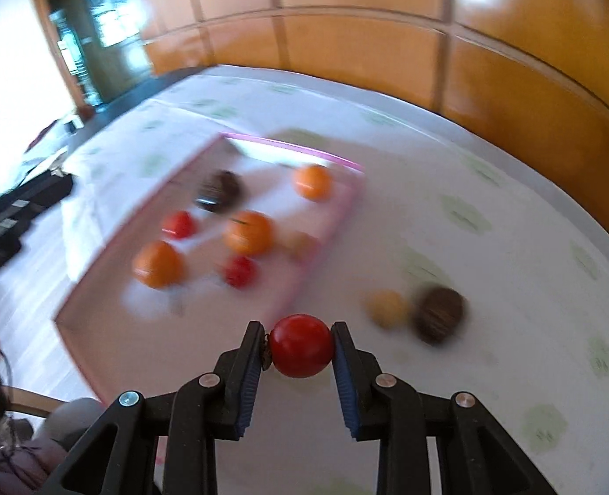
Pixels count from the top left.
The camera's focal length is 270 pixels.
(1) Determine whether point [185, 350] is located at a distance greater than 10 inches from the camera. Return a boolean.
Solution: false
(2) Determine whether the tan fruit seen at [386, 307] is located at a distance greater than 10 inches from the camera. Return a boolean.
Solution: false
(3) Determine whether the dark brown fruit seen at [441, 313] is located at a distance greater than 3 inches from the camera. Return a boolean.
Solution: true
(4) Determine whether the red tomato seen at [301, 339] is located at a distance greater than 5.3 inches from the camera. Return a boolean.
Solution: false
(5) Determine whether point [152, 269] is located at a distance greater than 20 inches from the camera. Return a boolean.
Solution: false
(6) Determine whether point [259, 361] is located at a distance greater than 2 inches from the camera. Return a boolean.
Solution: true
